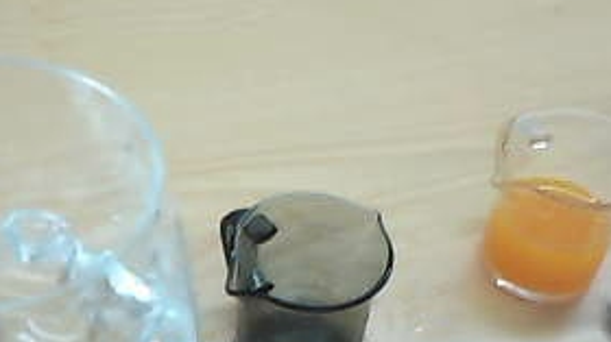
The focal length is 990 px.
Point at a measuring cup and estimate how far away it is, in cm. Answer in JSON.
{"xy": [308, 258], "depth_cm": 35.8}
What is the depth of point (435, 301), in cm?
41.7
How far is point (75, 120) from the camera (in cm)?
19.6
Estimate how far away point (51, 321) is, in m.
0.184
